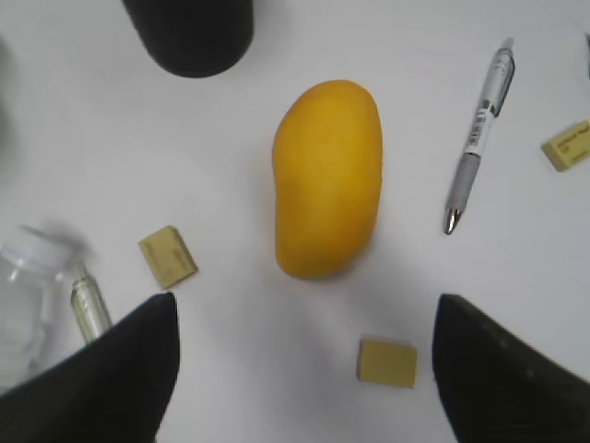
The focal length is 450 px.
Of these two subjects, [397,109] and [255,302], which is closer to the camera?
[255,302]

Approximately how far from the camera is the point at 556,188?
0.299 m

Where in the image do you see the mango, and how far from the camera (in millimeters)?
(326, 179), 236 millimeters

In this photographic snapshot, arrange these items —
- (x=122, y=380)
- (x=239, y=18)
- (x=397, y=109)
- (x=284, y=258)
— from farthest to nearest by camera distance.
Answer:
(x=397, y=109) > (x=239, y=18) > (x=284, y=258) > (x=122, y=380)

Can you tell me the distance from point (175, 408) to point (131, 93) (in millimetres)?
198

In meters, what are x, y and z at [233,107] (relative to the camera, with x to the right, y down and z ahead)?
(-0.041, -0.065, 0.303)

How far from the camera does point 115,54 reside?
307mm

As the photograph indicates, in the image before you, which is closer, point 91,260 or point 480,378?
point 480,378

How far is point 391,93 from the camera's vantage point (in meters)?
0.309

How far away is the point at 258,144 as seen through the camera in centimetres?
29.8

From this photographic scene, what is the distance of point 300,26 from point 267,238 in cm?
15.0

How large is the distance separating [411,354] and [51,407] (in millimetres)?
227

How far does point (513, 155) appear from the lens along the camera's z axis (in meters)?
0.302

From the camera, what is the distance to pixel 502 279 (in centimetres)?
28.5

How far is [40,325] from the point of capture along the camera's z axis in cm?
27.0

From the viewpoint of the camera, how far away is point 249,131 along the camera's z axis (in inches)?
11.79

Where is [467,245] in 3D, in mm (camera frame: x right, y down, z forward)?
(109, 26, 289)

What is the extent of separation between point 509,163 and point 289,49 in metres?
0.166
